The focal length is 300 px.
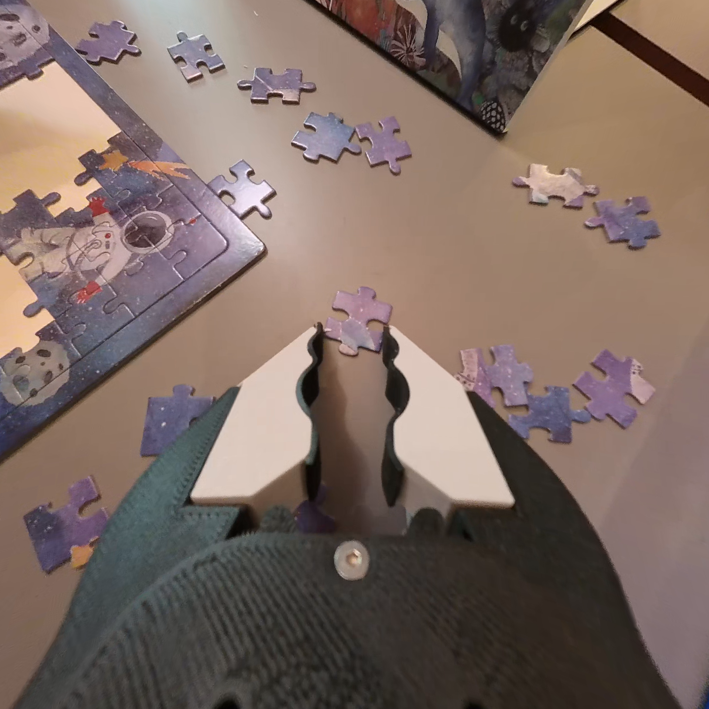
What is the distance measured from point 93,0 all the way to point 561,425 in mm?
410

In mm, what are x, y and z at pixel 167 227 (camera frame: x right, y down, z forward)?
(-106, -72, 169)

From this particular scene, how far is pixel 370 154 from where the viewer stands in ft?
0.600

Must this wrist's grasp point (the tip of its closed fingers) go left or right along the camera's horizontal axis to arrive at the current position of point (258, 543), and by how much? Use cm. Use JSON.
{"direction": "left", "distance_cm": 1.7}

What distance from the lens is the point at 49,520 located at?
133mm

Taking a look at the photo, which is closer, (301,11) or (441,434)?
(441,434)

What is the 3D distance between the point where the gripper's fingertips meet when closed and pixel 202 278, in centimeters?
8.8

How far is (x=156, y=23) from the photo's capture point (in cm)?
20.7

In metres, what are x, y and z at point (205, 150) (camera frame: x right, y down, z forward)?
(-0.092, -0.126, 0.183)

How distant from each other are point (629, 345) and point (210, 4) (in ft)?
1.158

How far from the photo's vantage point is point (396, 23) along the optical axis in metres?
0.188

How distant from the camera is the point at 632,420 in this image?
0.147 meters

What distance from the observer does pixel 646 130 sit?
0.190 meters

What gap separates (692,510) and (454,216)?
0.608 ft

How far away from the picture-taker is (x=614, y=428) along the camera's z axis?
14.6 cm

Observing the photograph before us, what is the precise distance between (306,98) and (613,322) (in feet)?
0.750

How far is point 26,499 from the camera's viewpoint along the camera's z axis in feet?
0.444

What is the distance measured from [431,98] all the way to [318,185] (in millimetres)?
100

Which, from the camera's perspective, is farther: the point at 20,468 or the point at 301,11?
the point at 301,11

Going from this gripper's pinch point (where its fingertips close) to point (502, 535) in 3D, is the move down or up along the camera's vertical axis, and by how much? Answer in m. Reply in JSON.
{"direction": "down", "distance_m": 0.049}

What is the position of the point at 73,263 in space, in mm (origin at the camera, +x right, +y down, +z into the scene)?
(-154, -50, 163)

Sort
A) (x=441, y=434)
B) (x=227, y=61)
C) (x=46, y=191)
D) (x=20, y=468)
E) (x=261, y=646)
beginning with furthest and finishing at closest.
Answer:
(x=227, y=61), (x=46, y=191), (x=20, y=468), (x=441, y=434), (x=261, y=646)

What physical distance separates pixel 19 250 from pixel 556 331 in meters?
0.295

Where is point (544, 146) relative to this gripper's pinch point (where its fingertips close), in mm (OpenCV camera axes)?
(119, -116, 34)

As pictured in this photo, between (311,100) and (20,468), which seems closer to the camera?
(20,468)

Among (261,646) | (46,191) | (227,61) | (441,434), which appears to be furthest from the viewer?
(227,61)

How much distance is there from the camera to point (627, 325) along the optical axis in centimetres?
15.9
